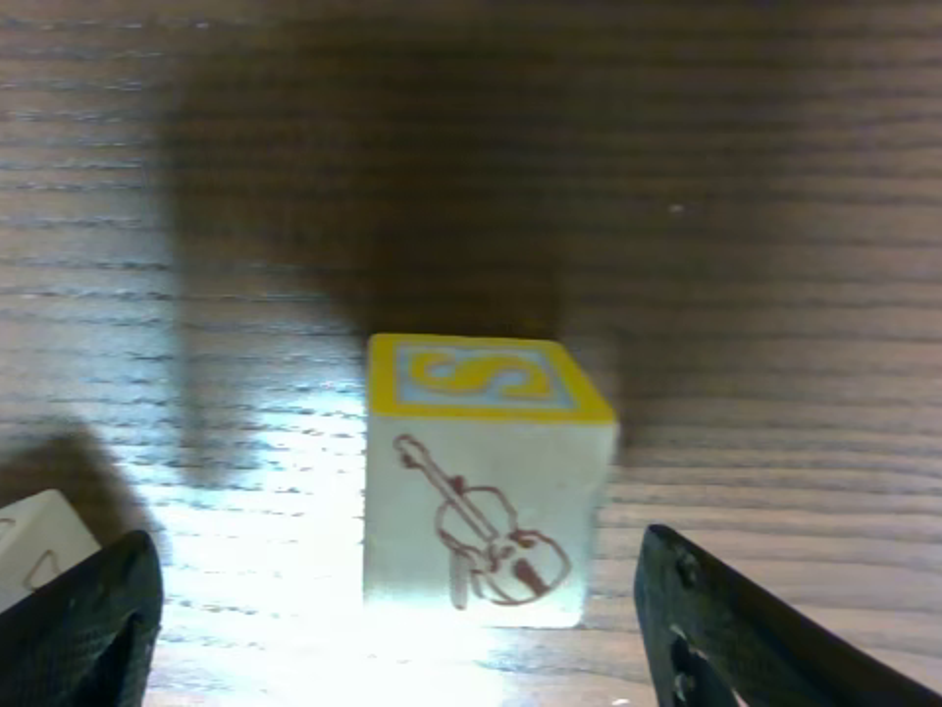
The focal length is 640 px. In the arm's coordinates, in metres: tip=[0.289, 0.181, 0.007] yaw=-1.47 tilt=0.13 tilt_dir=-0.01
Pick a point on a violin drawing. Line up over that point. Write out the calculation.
Violin drawing: at (507, 562)
Going straight down, the gripper lands at: (385, 584)
Gap right in the picture ≈ 0.015 m
Gap up in the picture ≈ 0.013 m
Picture right, in the arm's axes = (cos(yaw), sin(yaw)) = (cos(-1.47), sin(-1.47)) = (0.101, -0.995)
Picture up, in the arm's axes = (-sin(yaw), cos(yaw)) = (0.995, 0.101)
Move = gap right × picture right + gap up × picture up = 0.015 × (0.101, -0.995) + 0.013 × (0.995, 0.101) = (0.014, -0.014) m
Goal = tip + move = (0.289, 0.181) + (0.014, -0.014) = (0.303, 0.167) m
Distance to move = √(0.014² + (-0.014)²) = 0.01980 m
Lined up to begin with (within 0.02 m)? 0.01980 < 0.02, so yes
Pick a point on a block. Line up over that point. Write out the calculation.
Block: at (491, 425)
Going straight down, the gripper lands at: (385, 584)
Gap right in the picture ≈ 0.012 m
Gap up in the picture ≈ 0.031 m
Picture right, in the arm's axes = (cos(yaw), sin(yaw)) = (cos(-1.47), sin(-1.47)) = (0.101, -0.995)
Picture up, in the arm's axes = (-sin(yaw), cos(yaw)) = (0.995, 0.101)
Move = gap right × picture right + gap up × picture up = 0.012 × (0.101, -0.995) + 0.031 × (0.995, 0.101) = (0.032, -0.009) m
Goal = tip + move = (0.289, 0.181) + (0.032, -0.009) = (0.321, 0.172) m
Distance to move = √(0.032² + (-0.009)²) = 0.033 m
Lined up to begin with (within 0.02 m)? 0.033 ≥ 0.02, so no
